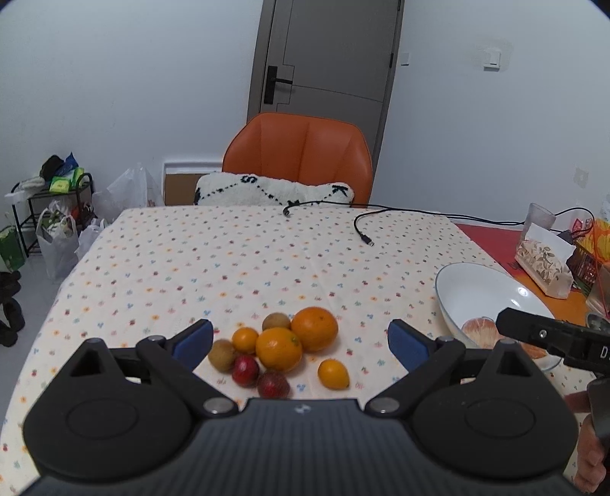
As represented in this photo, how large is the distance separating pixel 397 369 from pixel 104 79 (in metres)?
1.885

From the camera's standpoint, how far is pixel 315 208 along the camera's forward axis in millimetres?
557

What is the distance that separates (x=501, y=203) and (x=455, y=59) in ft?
2.455

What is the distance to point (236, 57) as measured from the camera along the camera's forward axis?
1276 millimetres

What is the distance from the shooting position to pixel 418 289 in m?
0.358

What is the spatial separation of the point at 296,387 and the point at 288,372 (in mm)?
16

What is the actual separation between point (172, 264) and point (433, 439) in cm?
34.8

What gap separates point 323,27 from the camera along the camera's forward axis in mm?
1259

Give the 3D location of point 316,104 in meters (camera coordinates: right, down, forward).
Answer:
(0.085, -0.896, 1.522)

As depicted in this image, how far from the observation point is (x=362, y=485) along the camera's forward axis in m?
0.036

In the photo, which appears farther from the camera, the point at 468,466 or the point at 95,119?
the point at 95,119

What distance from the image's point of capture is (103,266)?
0.306m

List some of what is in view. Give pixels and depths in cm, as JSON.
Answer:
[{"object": "dotted tablecloth", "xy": [228, 267], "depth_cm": 34.7}, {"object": "small yellow-orange citrus", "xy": [333, 374], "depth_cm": 21.2}, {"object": "small orange", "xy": [245, 340], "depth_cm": 22.7}]

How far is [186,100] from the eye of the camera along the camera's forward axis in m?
1.337

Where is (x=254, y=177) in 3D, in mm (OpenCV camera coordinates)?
(-142, -228, 810)

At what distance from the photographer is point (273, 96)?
4.726 ft

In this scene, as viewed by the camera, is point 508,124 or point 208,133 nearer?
point 508,124

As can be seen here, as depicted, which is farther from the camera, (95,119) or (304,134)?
(95,119)
